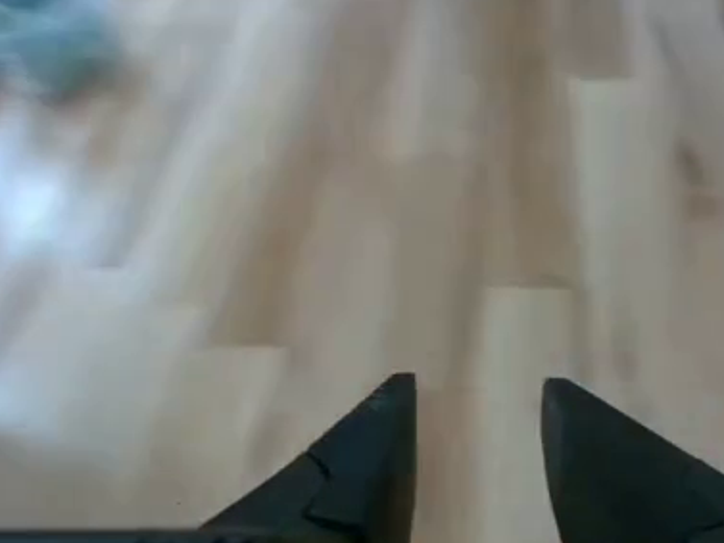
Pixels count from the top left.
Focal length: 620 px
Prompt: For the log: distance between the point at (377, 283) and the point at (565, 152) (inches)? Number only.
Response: 5

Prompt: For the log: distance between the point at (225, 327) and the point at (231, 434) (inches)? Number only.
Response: 2

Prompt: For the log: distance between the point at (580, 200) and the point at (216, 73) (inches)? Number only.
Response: 10

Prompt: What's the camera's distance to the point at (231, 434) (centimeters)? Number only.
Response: 26

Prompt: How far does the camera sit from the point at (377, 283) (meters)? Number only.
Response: 0.29

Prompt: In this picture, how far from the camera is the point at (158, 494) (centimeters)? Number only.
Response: 25

